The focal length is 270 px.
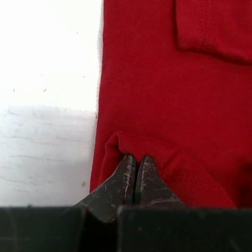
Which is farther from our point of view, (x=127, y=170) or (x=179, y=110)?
(x=179, y=110)

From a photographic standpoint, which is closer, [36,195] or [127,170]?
[127,170]

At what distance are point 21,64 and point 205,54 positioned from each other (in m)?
0.115

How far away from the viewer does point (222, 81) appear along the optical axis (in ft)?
0.566

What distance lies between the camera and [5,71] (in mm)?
169

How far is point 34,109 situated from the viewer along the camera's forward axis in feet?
0.554

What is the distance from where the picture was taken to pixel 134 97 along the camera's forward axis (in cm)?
16.9

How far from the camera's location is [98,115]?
0.170m

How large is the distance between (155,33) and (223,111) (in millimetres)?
66

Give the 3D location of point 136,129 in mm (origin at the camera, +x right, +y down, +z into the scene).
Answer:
(7, 2, 166)

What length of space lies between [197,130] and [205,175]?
28 mm

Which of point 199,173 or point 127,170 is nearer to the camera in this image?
point 127,170

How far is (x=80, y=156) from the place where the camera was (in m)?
0.169

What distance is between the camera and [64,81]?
17.1 cm

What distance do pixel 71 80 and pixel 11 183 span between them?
7.1 cm

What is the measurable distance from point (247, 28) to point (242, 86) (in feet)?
0.127

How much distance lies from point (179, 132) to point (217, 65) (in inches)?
2.02

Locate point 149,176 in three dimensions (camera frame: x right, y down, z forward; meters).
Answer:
(0.009, 0.020, 0.107)

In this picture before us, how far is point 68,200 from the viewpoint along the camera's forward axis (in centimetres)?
16.7

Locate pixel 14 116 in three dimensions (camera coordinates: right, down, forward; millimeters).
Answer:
(-66, -5, 168)

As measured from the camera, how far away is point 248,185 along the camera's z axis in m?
0.163
